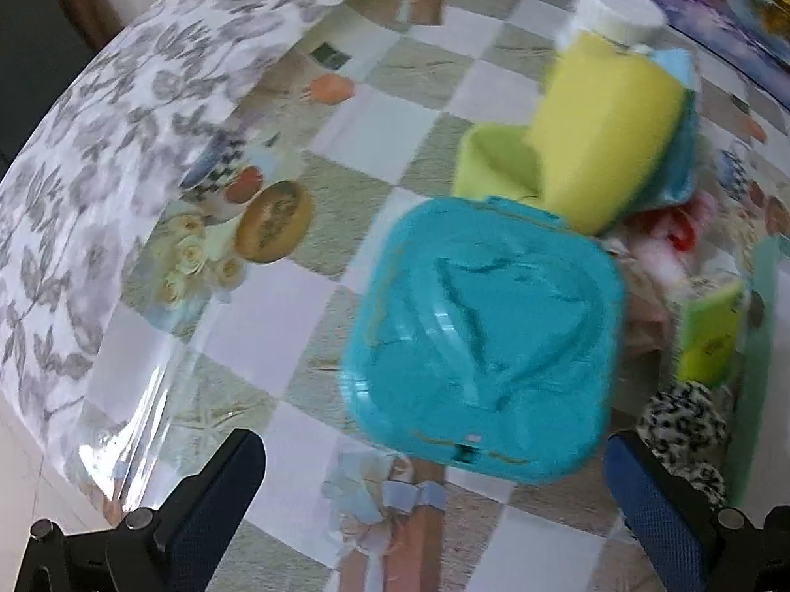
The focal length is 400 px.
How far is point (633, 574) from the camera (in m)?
0.167
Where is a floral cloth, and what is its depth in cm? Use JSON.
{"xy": [166, 62], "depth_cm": 25.2}
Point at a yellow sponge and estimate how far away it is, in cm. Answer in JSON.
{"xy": [605, 119], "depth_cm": 11.5}
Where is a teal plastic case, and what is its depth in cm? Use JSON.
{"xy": [482, 348], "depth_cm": 10.8}
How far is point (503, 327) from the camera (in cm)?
11.0
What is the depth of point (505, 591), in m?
0.164
